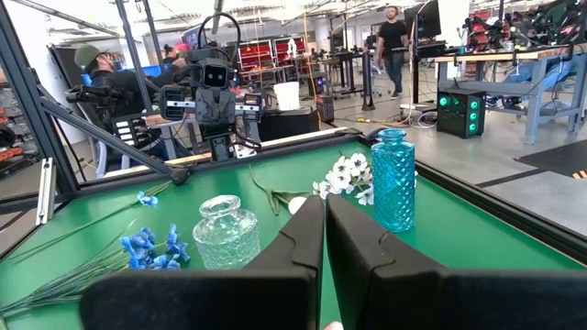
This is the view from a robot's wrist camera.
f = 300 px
Q1. How far does the camera sit from the table seen at 500,55? Answer in m.
A1. 2.770

Q2. farther from camera: point 496,130 or point 311,145?
A2. point 496,130

Q3. Camera distance of point 324,257? Answer in m.
A3. 0.368

Q4. Which is at a greater distance from the camera, point 215,212 or point 530,46?
A4. point 530,46

Q5. I need to know if point 421,170 is closer than 0.4 metres to the camera.
A5. no

